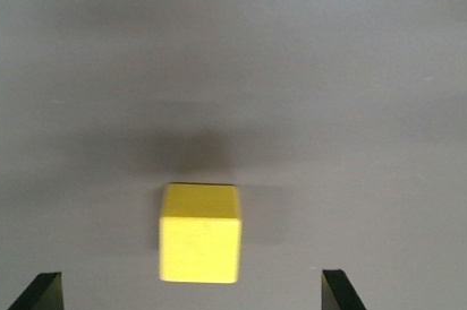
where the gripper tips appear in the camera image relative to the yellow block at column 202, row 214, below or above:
below
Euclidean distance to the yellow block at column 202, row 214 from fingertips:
117 millimeters
